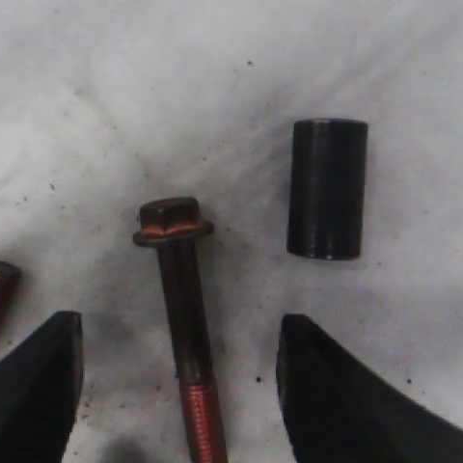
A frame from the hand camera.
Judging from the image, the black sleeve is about 34 mm long.
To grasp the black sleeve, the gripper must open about 17 mm.
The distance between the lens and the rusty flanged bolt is 119 mm.
